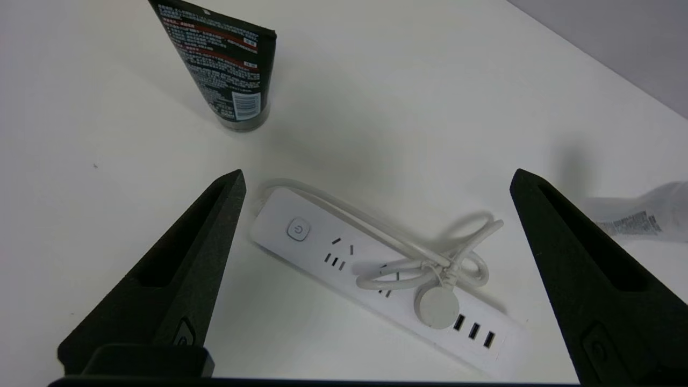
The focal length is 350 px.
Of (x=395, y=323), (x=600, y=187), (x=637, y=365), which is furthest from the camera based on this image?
(x=600, y=187)

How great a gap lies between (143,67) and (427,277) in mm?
307

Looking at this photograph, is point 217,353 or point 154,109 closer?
point 217,353

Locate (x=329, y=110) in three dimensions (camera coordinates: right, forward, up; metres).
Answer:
(-0.016, 0.331, 0.081)

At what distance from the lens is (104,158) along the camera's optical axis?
0.292 metres

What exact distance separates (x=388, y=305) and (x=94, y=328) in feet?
0.758

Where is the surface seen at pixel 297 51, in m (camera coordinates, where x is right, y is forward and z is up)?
(-0.048, 0.338, 0.140)

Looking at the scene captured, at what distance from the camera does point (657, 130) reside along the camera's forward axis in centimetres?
38.0

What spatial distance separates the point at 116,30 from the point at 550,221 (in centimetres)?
37.7

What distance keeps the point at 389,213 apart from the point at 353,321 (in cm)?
9.9

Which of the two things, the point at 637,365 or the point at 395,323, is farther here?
the point at 395,323

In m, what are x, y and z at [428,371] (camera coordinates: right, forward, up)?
(0.069, 0.296, -0.150)

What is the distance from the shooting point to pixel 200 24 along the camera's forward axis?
0.662 ft

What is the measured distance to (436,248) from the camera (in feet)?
1.044

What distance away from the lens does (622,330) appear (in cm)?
6.7

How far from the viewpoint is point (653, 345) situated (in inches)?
2.43

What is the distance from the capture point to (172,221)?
291 mm

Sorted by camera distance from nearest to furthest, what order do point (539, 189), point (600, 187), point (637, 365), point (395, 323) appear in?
point (637, 365)
point (539, 189)
point (395, 323)
point (600, 187)

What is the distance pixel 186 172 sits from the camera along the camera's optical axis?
30.0 centimetres

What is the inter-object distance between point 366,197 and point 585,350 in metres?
0.245

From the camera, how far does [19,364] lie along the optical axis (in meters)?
0.257

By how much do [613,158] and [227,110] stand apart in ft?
1.269
